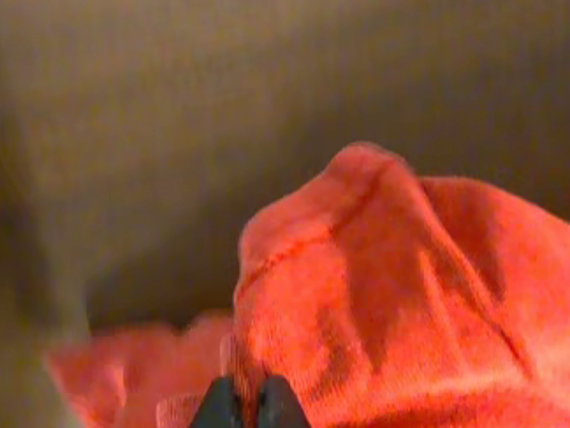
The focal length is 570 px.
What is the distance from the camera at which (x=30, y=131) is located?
310 millimetres

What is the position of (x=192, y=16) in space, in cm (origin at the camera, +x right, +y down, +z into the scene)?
(-5.1, -10.8, 30.9)

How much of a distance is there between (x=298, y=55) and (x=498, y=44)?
10.6cm

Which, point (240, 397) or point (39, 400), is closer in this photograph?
point (240, 397)

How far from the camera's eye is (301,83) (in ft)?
1.01

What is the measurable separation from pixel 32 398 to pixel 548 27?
34.2 cm

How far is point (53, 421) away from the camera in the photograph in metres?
0.31

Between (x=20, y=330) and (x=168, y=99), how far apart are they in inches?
5.95

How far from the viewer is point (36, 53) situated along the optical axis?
310 mm

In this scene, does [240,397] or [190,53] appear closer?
[240,397]

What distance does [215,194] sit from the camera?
0.31 metres

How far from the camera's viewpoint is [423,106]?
0.30 metres

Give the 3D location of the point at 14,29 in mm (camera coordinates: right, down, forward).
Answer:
(-152, -104, 311)

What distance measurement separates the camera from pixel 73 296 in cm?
30.9

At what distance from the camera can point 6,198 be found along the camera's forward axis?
1.017 feet

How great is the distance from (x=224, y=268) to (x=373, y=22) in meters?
0.15

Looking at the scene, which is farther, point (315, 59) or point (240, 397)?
point (315, 59)

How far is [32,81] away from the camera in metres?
0.31

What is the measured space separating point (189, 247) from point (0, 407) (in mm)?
138

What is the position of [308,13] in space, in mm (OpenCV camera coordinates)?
(12, -108, 307)

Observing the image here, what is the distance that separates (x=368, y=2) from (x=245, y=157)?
0.11m
